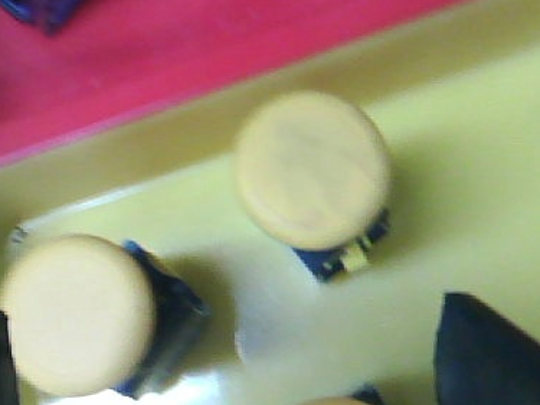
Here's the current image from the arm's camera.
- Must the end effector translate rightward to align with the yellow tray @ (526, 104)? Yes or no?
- Yes.
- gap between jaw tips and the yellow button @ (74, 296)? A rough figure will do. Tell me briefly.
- 0.06 m, roughly.
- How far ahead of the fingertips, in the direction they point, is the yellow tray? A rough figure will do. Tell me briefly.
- 0.14 m more.
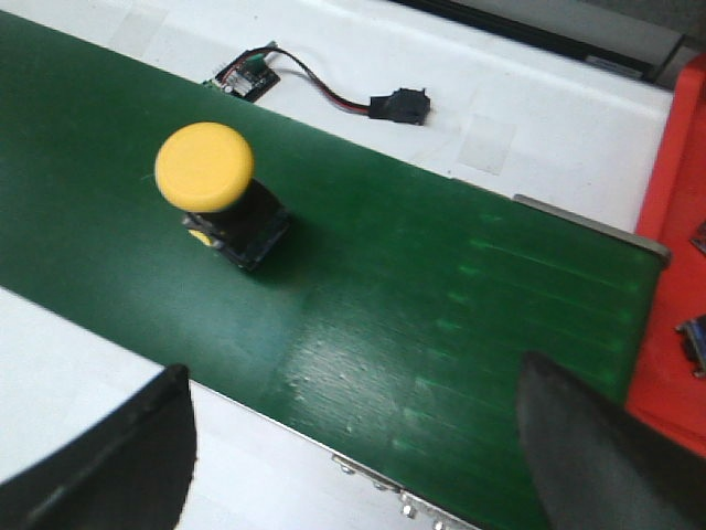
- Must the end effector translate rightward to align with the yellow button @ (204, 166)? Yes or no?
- No.
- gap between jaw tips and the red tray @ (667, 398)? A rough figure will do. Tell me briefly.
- 0.26 m, roughly.
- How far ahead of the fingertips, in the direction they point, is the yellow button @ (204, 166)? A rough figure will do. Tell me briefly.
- 0.10 m more.
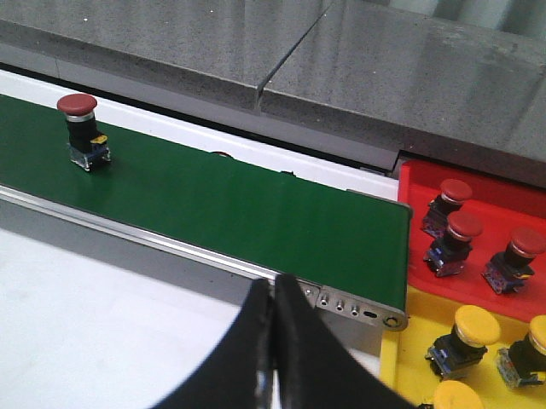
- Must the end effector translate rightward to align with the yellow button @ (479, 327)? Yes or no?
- Yes.
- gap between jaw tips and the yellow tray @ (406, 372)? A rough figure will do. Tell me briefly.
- 0.34 m, roughly.
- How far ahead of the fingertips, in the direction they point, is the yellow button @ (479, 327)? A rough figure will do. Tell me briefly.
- 0.20 m more.
